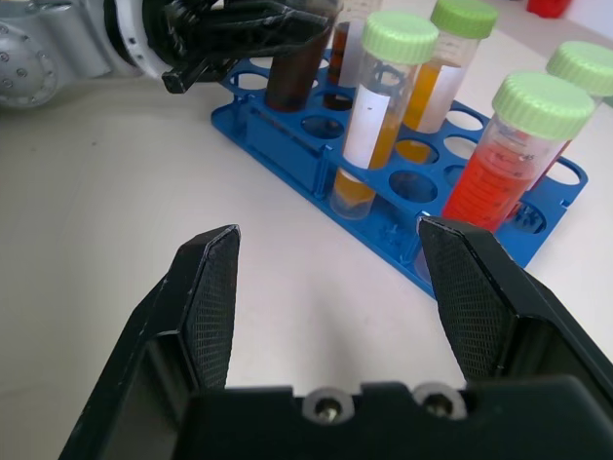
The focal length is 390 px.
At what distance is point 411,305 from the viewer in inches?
8.63

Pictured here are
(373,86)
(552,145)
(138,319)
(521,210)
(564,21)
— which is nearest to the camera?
(138,319)

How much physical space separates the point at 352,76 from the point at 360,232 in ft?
0.391

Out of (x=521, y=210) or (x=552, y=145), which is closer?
(x=552, y=145)

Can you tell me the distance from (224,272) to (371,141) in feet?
0.467

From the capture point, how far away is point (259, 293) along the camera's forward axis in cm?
20.8

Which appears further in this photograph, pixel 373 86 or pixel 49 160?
pixel 49 160

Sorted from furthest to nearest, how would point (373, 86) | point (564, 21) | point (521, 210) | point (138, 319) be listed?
1. point (564, 21)
2. point (521, 210)
3. point (373, 86)
4. point (138, 319)

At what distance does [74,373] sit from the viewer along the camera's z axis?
0.168 meters

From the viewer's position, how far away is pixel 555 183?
24.3 centimetres

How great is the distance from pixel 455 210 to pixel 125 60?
21.5 centimetres

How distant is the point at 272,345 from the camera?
0.190 meters

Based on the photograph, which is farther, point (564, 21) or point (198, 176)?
point (564, 21)

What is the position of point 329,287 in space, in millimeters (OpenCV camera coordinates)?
(13, 32, 219)

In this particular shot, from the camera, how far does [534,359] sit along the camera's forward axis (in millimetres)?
66

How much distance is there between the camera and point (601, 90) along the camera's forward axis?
0.180m

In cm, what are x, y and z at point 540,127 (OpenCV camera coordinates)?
(8.9, -3.9, 14.8)

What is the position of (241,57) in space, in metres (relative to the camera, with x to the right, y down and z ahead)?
(-0.035, -0.093, 0.206)

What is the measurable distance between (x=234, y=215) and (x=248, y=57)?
0.094 metres

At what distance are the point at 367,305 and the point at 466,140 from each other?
0.157 metres

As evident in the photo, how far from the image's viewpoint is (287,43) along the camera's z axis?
195 mm

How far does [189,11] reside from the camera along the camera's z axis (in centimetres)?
20.3

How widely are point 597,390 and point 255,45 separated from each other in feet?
0.640
